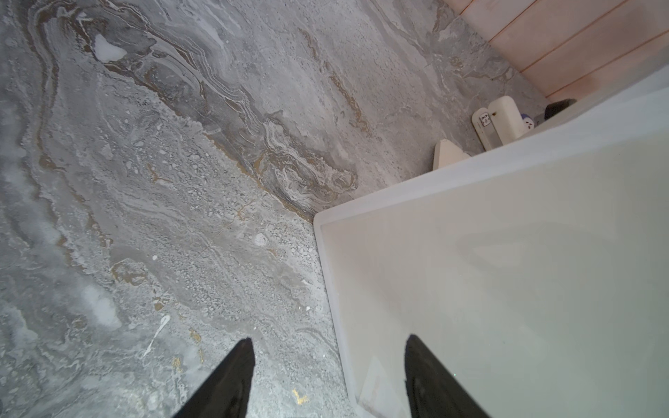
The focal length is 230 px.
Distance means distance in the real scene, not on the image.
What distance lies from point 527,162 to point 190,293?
21.5 centimetres

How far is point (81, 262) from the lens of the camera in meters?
0.159

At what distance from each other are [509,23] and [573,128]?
388 mm

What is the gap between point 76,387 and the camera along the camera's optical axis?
150mm

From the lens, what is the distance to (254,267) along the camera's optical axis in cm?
19.5

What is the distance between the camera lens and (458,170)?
0.356ft

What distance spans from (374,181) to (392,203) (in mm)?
108

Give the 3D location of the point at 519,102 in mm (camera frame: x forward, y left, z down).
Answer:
(342, -279, -152)

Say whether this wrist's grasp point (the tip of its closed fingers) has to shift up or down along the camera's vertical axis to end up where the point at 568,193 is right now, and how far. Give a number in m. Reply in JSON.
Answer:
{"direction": "up", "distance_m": 0.057}

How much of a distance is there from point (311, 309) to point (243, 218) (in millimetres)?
94

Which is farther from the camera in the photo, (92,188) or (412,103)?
(412,103)

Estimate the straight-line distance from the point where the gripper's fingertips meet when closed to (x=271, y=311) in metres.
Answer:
0.114

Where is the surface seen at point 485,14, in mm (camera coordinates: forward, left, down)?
(333, -223, -266)

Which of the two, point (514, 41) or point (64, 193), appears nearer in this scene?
point (64, 193)

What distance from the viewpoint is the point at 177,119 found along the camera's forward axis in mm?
190

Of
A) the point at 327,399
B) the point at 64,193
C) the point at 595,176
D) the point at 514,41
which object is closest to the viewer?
the point at 595,176

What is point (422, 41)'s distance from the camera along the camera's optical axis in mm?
292

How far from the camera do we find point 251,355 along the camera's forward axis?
0.297 feet

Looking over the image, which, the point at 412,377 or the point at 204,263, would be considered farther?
the point at 204,263

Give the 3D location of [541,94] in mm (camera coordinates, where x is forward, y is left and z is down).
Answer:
(366, -333, -175)

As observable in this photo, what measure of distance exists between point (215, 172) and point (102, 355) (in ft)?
0.457

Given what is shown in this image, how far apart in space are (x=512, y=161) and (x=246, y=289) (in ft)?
0.615

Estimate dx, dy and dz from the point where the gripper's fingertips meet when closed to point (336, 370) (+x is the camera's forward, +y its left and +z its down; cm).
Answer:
(11.2, -0.7, 7.9)

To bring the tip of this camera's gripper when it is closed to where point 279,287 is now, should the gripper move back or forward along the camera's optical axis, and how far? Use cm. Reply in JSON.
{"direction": "forward", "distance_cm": 10.5}

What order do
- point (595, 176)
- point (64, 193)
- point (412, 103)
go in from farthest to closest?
point (412, 103) → point (64, 193) → point (595, 176)

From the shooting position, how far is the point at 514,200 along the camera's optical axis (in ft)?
0.306

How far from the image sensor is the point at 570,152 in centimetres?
7.9
